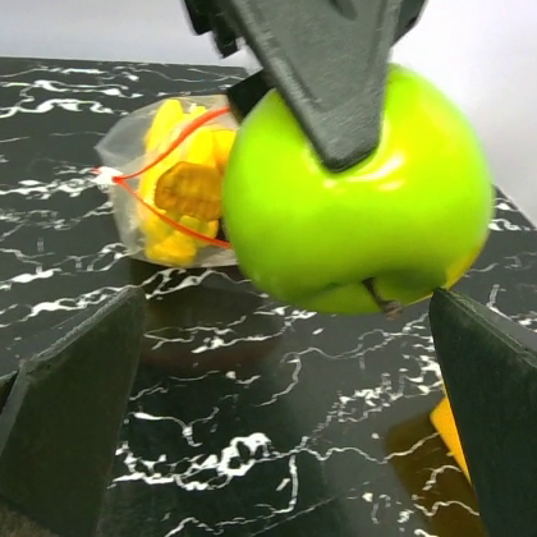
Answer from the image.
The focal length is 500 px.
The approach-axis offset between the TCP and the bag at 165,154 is 8 inches.
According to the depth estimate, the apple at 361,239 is 5 inches from the camera.
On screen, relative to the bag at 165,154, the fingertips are lower.
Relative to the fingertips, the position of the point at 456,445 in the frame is lower.
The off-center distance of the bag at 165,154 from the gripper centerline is 3 inches to the left.
